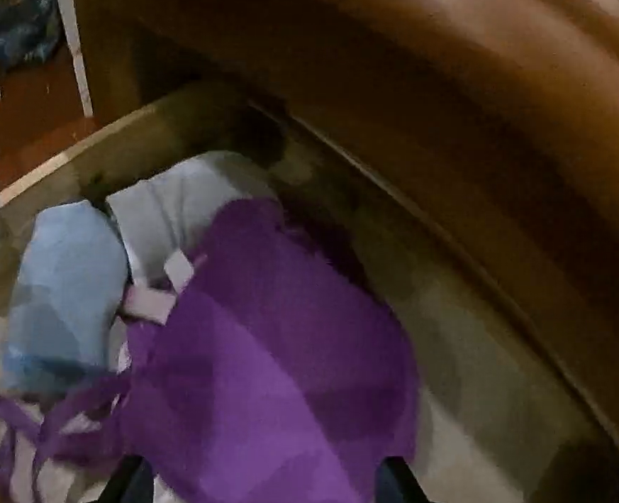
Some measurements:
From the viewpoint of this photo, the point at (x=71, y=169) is 20.7 cm away.
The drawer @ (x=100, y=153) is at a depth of 21.7 cm.
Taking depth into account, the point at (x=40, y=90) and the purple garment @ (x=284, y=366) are 83.0 cm apart.
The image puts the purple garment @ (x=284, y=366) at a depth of 16.8 cm.
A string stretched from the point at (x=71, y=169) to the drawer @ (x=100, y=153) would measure 1.9 cm.
